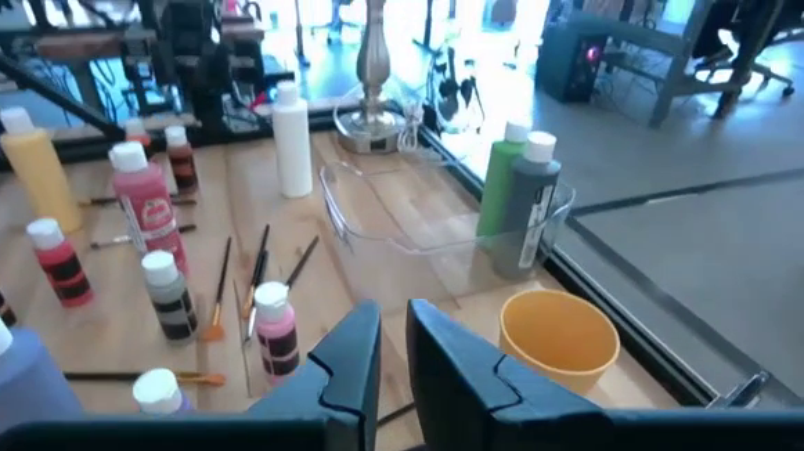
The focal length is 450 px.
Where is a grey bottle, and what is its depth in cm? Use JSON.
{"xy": [165, 281], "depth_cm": 39.7}
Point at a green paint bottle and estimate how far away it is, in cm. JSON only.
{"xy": [507, 150], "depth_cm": 48.5}
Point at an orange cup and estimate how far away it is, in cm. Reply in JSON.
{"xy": [559, 336], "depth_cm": 35.8}
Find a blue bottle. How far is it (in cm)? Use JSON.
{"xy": [6, 381], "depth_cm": 25.4}
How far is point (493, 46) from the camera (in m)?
4.505
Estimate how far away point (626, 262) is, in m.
1.873
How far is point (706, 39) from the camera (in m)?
3.025
